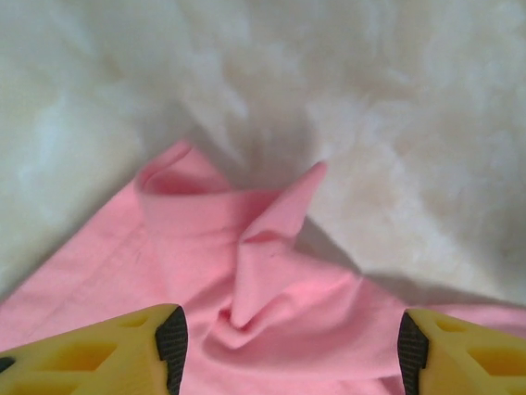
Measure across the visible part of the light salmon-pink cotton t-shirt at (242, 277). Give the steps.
Real size: about 15.5 cm
Edge pixels: (30, 277), (363, 277)
Apparent size = 363 - 30 = 333 px
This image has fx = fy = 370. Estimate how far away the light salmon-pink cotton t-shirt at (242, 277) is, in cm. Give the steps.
Distance from the camera = focal length * real size / apparent size = 370 * 15.5 / 333 = 17.2 cm
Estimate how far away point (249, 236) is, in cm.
14.1
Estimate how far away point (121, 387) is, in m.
0.06
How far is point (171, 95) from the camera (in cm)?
15.6
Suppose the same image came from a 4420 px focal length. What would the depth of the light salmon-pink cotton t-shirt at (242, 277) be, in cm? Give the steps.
Distance from the camera = focal length * real size / apparent size = 4420 * 15.5 / 333 = 205.7 cm
